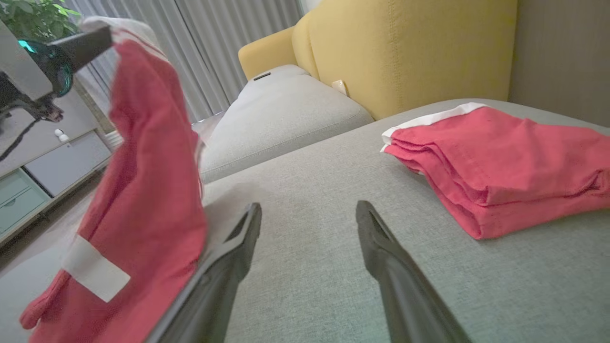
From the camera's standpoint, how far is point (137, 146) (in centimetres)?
22.5

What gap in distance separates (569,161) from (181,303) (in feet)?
0.865

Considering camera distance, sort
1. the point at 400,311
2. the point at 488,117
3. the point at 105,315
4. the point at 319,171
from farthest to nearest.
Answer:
1. the point at 319,171
2. the point at 488,117
3. the point at 105,315
4. the point at 400,311

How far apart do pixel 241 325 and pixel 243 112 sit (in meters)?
0.863

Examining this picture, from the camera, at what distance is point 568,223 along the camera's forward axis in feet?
0.533

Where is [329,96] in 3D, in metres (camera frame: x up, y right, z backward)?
(0.308, 0.079, -0.772)

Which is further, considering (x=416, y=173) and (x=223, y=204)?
(x=223, y=204)

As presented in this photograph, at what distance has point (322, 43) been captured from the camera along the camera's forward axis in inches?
42.73

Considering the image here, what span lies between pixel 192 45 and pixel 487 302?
3937 millimetres

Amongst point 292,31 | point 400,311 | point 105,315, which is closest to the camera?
point 400,311

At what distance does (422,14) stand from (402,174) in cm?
40.0

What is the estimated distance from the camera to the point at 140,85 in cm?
21.7

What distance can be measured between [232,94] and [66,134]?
2029 mm

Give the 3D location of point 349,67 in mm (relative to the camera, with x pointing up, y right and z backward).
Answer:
(414, 146, -785)

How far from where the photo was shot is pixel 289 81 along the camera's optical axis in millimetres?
1276

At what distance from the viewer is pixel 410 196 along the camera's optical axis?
0.233 metres

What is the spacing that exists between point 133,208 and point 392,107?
0.570 m

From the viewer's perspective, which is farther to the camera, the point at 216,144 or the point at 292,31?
the point at 292,31

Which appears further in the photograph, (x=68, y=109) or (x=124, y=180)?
(x=68, y=109)

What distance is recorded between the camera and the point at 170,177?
240mm

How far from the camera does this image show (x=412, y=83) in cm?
52.7

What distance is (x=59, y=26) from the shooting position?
2.185 meters

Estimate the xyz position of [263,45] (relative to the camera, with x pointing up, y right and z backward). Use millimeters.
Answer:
(1553, -453, -2499)
